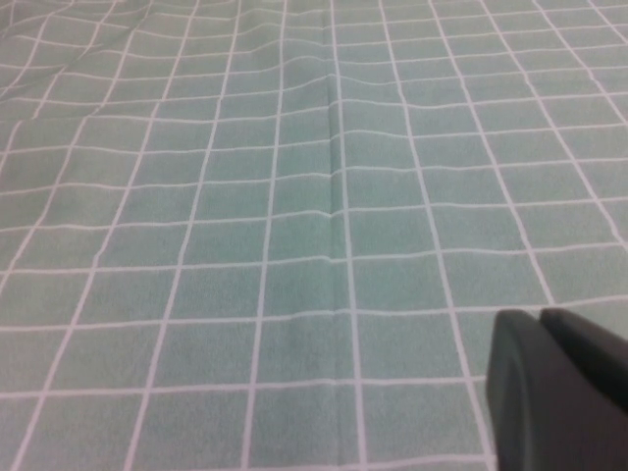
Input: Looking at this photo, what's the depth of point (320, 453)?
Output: Estimated at 8.6 in.
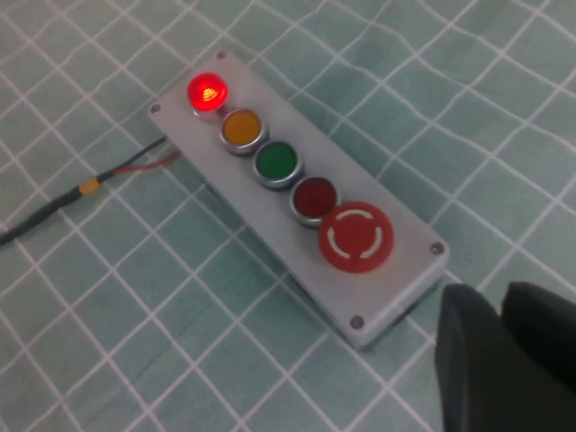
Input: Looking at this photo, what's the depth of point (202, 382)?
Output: Estimated at 13.5 in.
